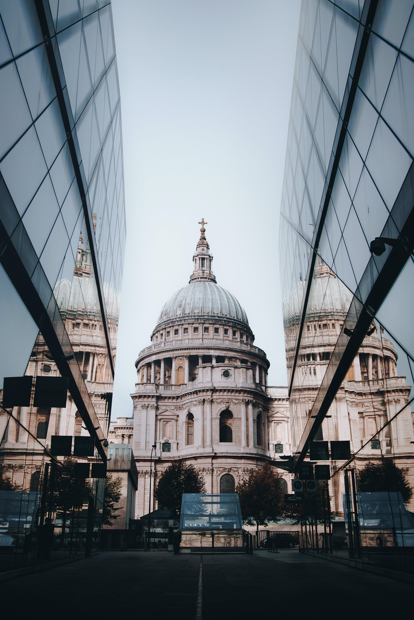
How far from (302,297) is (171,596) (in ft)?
63.5

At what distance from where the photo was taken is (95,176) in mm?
20188

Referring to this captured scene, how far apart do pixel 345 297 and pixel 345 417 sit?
4.22 meters

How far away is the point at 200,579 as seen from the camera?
12727mm

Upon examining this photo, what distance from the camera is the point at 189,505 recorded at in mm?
32312

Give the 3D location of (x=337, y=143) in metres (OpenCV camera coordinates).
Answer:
(3.43, -4.40, 14.45)

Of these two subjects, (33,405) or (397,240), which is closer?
(397,240)

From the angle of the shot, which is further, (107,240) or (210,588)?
(107,240)

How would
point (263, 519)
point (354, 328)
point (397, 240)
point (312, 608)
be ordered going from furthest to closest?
point (263, 519)
point (354, 328)
point (397, 240)
point (312, 608)

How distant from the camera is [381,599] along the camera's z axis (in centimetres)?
812

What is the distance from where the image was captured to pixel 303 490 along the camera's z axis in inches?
1073

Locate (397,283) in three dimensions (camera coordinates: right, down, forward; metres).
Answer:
(3.77, -0.52, 10.84)

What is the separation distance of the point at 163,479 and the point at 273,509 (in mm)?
15048

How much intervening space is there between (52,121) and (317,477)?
1771 cm

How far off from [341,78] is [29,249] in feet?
27.9

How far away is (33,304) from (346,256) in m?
8.50

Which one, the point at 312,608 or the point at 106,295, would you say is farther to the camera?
the point at 106,295

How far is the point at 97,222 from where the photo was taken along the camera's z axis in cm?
2245

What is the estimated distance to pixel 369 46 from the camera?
10.9 metres

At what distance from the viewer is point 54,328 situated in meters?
16.0

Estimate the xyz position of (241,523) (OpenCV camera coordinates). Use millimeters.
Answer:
(2051, 12719, 32625)

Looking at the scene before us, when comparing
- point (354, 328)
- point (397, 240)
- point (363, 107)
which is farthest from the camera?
point (354, 328)

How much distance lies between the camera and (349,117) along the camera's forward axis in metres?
13.1
